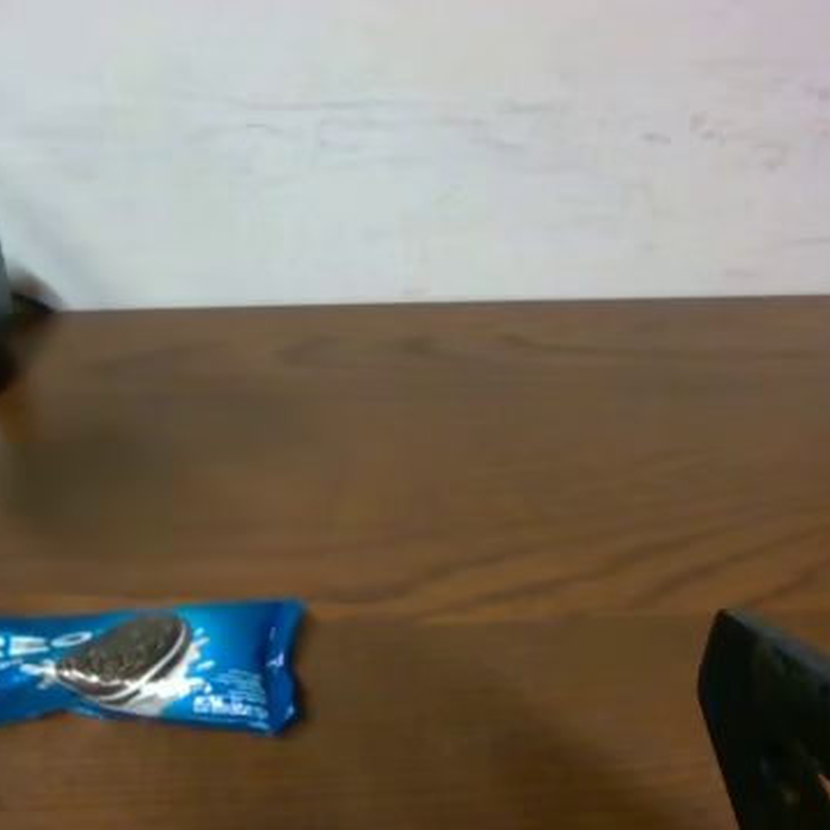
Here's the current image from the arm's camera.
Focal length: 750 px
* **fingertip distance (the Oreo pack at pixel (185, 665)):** 19.9 cm
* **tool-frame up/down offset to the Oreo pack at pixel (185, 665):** 13.0 cm down
